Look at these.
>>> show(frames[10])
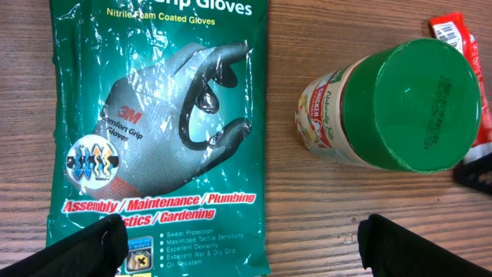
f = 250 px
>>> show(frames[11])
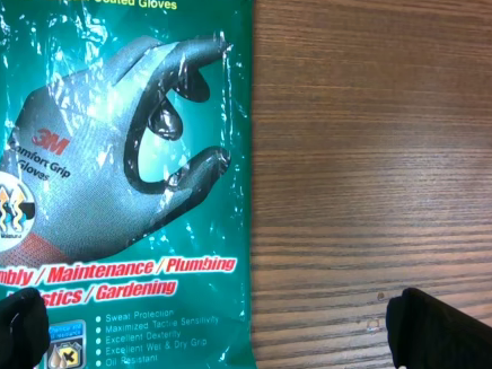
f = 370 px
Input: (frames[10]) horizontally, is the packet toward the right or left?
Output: right
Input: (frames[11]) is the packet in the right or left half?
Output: left
